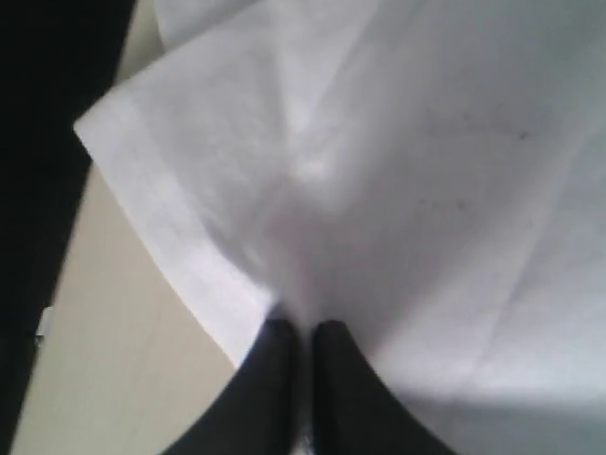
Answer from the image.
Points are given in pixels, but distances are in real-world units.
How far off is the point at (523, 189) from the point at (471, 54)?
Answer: Around 1.3 inches
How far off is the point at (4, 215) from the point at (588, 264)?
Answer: Around 6.1 inches
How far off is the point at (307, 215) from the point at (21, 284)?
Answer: Around 3.5 inches
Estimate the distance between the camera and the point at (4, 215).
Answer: Around 6.1 inches
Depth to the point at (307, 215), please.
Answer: Around 5.2 inches
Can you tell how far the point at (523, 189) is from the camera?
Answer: Around 4.7 inches
